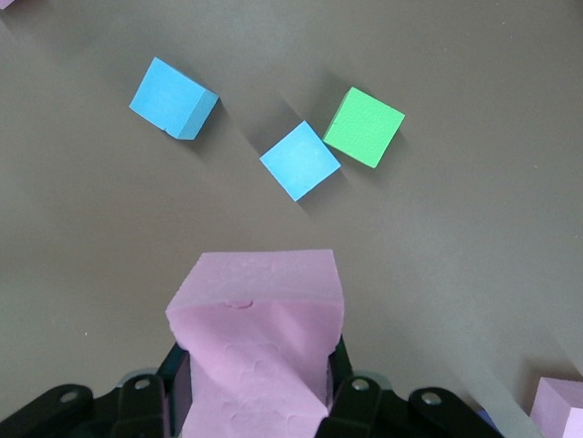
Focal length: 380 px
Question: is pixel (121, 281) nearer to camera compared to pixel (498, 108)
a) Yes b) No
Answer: b

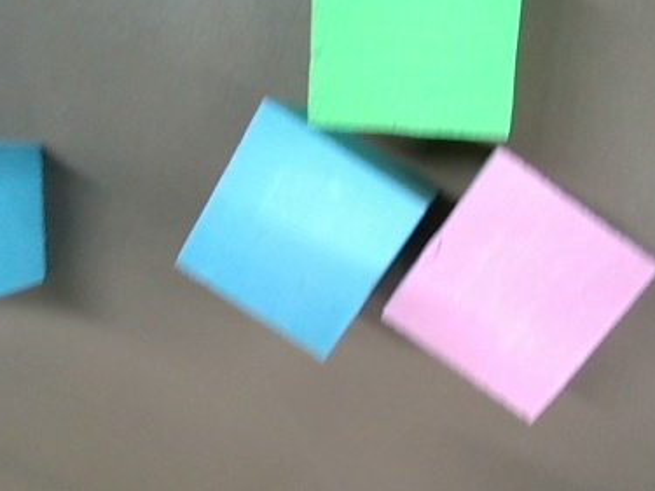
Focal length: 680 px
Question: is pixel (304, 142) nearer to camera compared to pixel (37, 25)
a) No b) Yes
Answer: b

